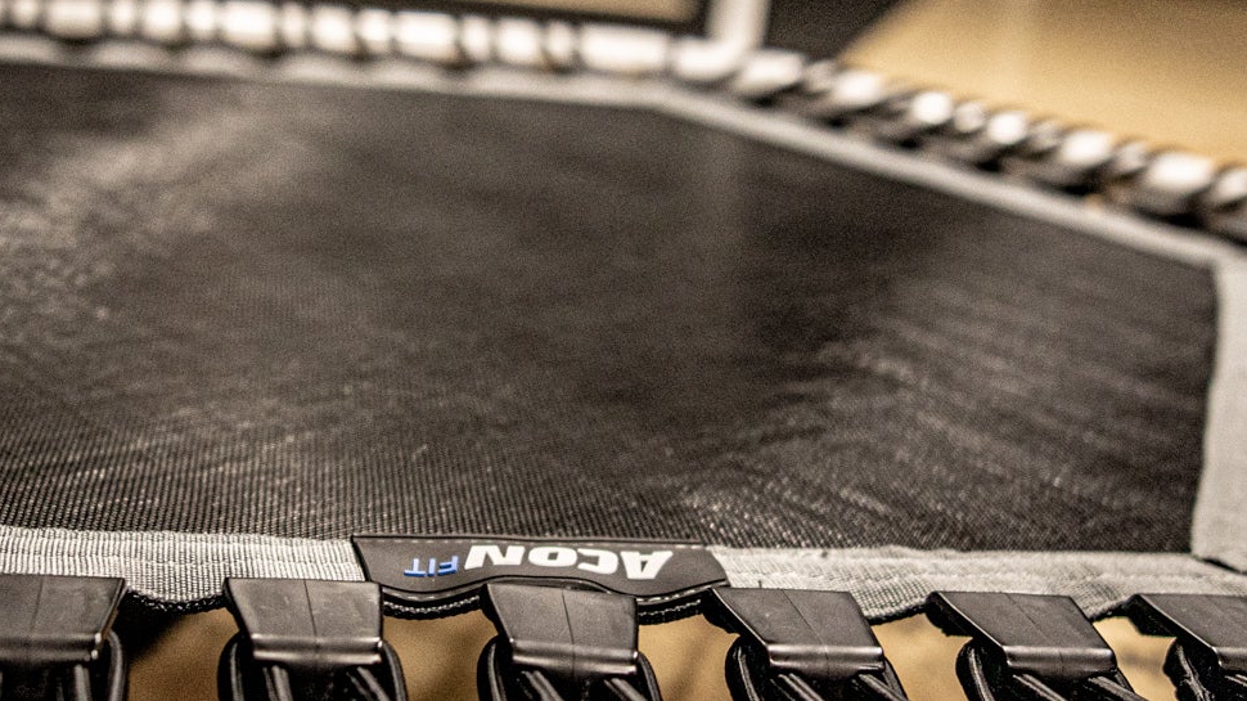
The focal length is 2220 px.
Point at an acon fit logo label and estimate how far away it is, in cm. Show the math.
Position in the image: (531, 565)
Edge pixels: (354, 551), (721, 570)
Size in pixels = √((721 - 354)² + (570 - 551)²) = 367 px
True size ≈ 11.2 cm
Depth = focal length × true size / size in pixels = 2220 × 11.2 / 367 = 67.7 cm
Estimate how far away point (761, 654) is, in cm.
62.0
